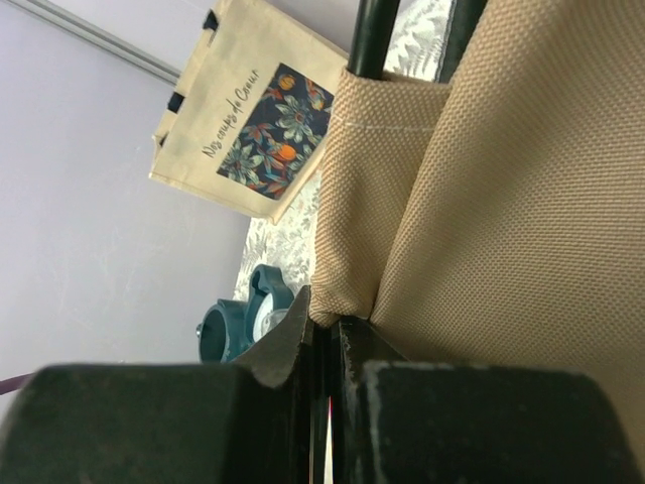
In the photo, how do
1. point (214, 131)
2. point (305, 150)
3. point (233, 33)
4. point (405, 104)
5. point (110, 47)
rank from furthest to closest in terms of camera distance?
point (110, 47) > point (305, 150) > point (214, 131) > point (233, 33) > point (405, 104)

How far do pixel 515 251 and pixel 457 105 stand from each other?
0.042 metres

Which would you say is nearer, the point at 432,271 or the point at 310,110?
the point at 432,271

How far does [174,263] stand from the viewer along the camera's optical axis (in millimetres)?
869

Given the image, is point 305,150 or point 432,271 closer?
point 432,271

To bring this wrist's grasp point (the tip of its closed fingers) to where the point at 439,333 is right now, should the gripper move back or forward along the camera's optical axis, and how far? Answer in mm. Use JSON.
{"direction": "back", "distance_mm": 36}

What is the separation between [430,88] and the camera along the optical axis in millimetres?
85

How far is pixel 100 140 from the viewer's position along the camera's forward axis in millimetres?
814

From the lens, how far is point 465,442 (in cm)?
3.0

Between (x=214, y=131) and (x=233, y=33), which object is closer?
(x=233, y=33)

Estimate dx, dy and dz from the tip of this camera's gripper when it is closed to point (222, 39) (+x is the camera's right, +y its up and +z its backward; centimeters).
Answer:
(-14.8, 31.5, -41.2)

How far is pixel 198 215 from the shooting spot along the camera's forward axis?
91.3 centimetres

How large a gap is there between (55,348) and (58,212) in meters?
0.258

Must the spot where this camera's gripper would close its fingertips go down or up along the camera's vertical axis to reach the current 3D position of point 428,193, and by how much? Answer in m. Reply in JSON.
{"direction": "up", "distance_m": 0.032}

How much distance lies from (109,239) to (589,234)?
871 millimetres

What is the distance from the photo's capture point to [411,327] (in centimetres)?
11.5

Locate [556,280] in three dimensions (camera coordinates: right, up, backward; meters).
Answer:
(0.059, -0.009, -0.100)

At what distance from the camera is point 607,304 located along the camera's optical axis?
0.097 metres

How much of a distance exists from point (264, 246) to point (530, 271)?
0.754 meters

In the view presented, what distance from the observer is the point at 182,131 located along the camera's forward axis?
0.645 m

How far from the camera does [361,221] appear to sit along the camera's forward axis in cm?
10.0

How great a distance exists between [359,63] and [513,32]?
0.102 feet

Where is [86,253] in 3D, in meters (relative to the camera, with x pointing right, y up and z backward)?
(-0.477, -0.014, -0.776)

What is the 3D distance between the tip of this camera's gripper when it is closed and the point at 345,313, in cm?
3.9

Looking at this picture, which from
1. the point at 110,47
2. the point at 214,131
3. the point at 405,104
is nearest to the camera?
the point at 405,104

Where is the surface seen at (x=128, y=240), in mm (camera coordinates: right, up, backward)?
(-415, 12, -822)

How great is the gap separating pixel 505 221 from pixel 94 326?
85.0 cm
